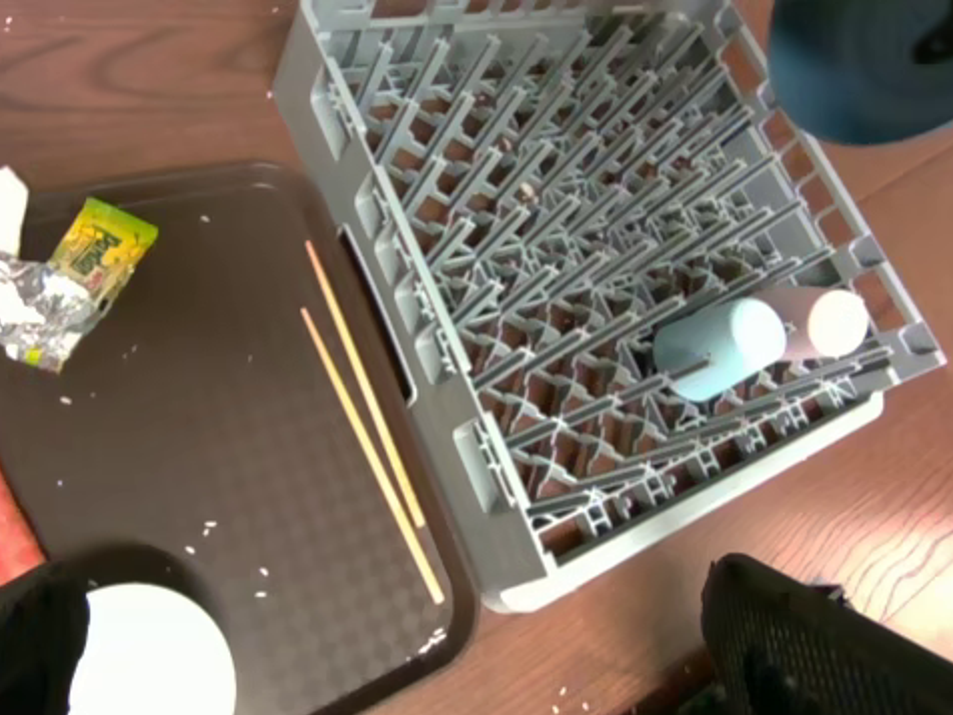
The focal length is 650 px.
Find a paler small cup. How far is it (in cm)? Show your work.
Position in the image: (833, 319)
Opposite edges: (812, 287), (812, 357)
Size in pixels = 357 - 287 = 70 px
Actual size ≈ 5.5 cm
Depth = focal length · actual size / size in pixels = 650 · 5.5 / 70 = 51.1 cm
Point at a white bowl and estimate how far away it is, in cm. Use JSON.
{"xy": [157, 657], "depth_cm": 36.3}
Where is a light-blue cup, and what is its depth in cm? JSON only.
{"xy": [717, 345], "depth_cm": 52.5}
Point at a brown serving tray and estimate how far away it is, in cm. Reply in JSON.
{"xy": [211, 381], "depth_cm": 46.4}
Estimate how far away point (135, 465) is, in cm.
42.9
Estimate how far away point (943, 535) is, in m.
0.672
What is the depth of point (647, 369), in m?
0.592
